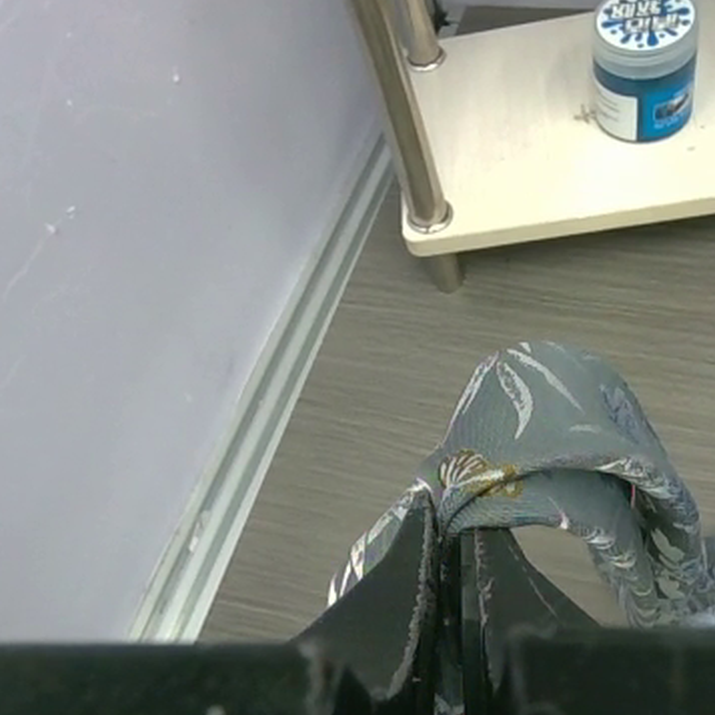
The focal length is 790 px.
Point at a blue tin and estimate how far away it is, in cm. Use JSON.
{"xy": [645, 27], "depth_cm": 46.0}
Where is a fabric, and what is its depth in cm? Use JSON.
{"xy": [551, 445], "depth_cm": 14.3}
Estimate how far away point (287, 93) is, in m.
0.592
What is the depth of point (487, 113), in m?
0.552
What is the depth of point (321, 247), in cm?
63.4
